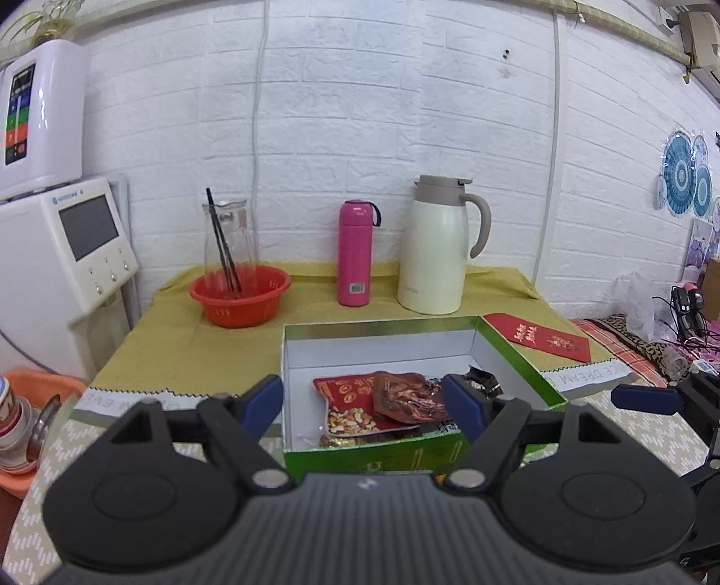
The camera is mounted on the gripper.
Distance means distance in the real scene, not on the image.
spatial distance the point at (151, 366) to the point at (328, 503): 48.5 centimetres
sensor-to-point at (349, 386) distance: 37.5 centimetres
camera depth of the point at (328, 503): 5.0 centimetres
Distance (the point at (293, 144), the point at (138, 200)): 35.5 centimetres
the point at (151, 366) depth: 41.1 centimetres
